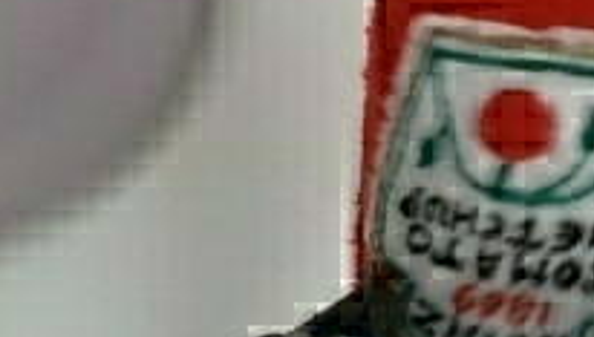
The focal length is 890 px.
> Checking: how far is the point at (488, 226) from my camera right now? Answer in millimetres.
146 mm.
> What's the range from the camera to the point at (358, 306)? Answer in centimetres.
14.4 cm.
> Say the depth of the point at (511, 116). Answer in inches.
5.6 in.
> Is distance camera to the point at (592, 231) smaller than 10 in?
Yes.
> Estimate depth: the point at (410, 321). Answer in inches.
5.9 in.
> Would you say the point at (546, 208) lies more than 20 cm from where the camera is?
No.
